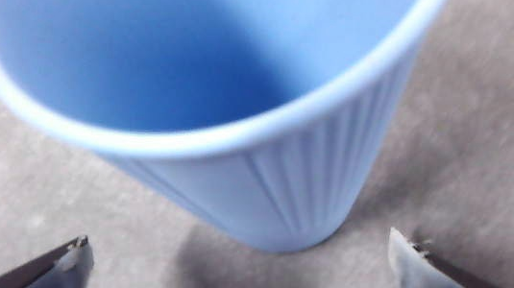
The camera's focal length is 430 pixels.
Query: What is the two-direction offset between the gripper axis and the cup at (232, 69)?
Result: 4 millimeters left and 49 millimeters up
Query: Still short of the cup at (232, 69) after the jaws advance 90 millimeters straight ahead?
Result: nope
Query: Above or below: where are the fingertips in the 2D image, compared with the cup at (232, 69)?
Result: below
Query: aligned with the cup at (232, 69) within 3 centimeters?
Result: nope
